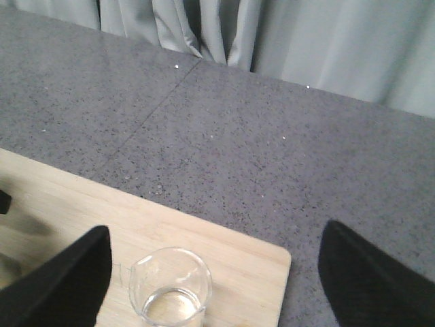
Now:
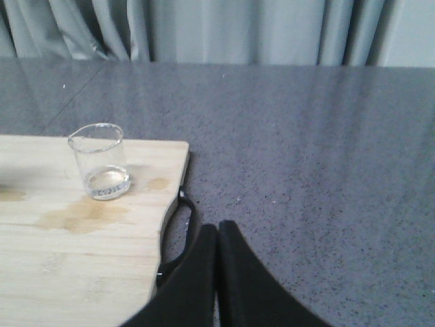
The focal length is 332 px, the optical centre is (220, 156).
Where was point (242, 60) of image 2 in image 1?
[370, 98]
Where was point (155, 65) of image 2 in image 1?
[256, 78]
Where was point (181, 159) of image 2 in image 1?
[279, 289]
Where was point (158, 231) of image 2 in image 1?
out of view
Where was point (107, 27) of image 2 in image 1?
[210, 22]
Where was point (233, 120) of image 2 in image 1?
[351, 208]
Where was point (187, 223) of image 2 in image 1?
out of view
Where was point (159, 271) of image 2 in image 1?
out of view
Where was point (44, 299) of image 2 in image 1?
out of view
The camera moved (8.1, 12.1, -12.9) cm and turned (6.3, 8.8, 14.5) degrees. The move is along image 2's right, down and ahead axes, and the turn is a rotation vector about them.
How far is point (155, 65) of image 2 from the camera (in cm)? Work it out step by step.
Same point in image 1: (256, 78)
Lens distortion: small
Corrected for the turn = (256, 78) rotated by (-6.3, -8.8, -14.5) degrees = (189, 115)
Disparity in y = 115 − 65 = 50 px
Pixels from centre = 115 − 156 = -41 px
Depth = (focal length × move down − pixels from centre × move ahead) / disparity = (332 × 12.1 − (-41) × (-12.9)) / 50 = (4017.2 − 528.9) / 50 = 3488.3 / 50 = 69.8 cm
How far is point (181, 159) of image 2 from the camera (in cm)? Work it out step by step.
Same point in image 1: (279, 289)
Lens distortion: small
Corrected for the turn = (279, 289) rotated by (-6.3, -8.8, -14.5) degrees = (266, 316)
Disparity in y = 316 − 159 = 157 px
Pixels from centre = 316 − 156 = 160 px
Depth = (focal length × move down − pixels from centre × move ahead) / disparity = (332 × 12.1 − 160 × (-12.9)) / 157 = (4017.2 − (-2064)) / 157 = 6081.2 / 157 = 38.7 cm
